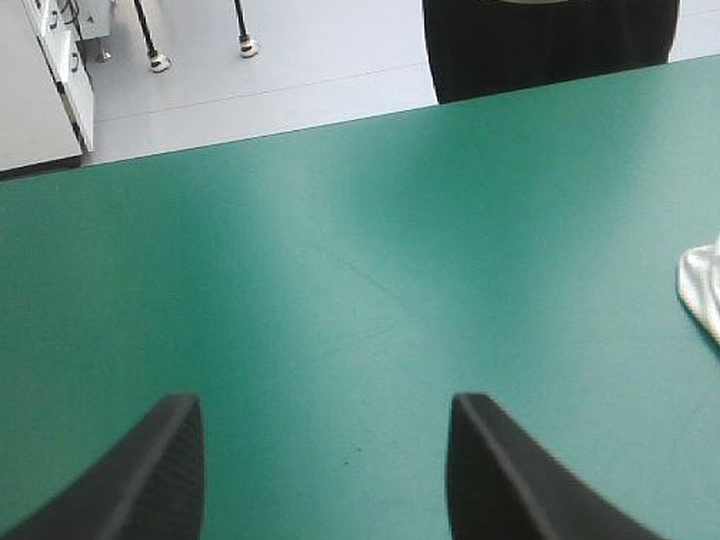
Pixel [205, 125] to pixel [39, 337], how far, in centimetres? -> Roughly 194.3 centimetres.
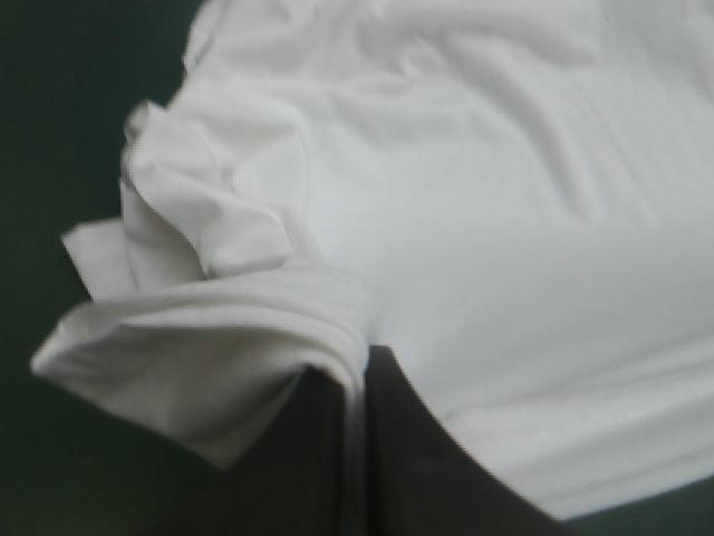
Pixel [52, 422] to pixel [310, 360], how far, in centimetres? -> Roughly 23.7 centimetres.
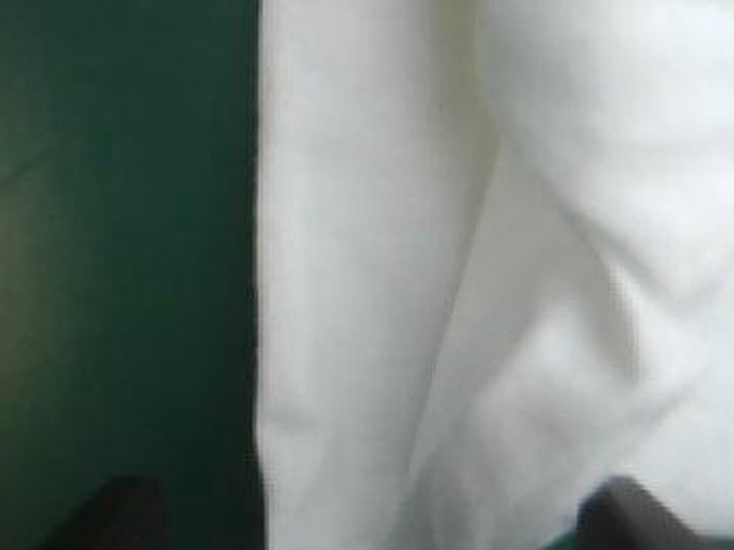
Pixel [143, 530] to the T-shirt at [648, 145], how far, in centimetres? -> Roughly 6.4 centimetres.
